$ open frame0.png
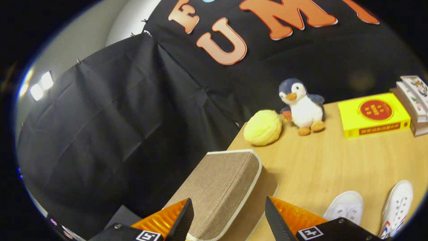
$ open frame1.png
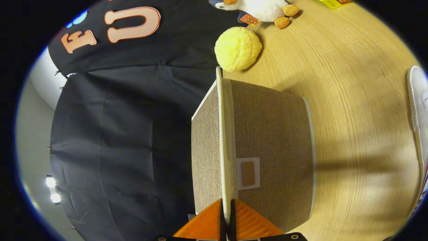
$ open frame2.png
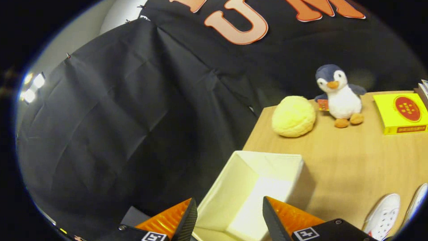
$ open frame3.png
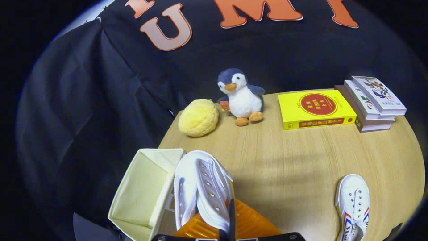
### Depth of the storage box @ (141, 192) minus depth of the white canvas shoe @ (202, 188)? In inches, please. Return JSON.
{"estimate_in": 9.8}

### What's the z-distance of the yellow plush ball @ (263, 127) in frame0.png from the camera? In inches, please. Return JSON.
{"estimate_in": 21.3}

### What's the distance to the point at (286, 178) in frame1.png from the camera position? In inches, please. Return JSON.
{"estimate_in": 6.5}

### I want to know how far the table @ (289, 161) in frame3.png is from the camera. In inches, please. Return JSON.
{"estimate_in": 13.6}

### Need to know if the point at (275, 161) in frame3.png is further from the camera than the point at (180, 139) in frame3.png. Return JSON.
{"estimate": false}

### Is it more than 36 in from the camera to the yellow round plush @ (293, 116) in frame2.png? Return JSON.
{"estimate": false}

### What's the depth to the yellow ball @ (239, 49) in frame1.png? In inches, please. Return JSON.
{"estimate_in": 13.8}

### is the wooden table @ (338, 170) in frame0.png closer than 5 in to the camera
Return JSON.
{"estimate": false}

